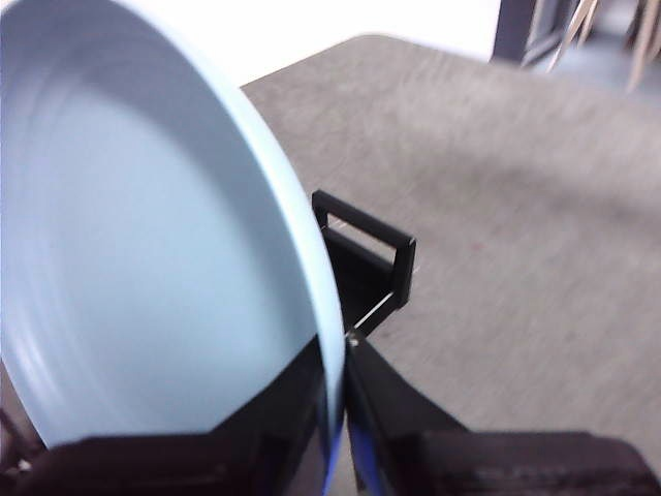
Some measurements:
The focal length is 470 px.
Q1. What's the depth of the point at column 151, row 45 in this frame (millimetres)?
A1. 132 millimetres.

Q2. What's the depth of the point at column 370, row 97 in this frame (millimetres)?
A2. 793 millimetres.

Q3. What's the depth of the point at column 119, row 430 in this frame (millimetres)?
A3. 196 millimetres.

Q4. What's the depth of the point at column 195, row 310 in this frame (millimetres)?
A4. 163 millimetres.

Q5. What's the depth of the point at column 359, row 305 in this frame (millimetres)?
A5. 445 millimetres.

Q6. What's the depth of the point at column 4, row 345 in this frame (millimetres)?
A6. 203 millimetres.

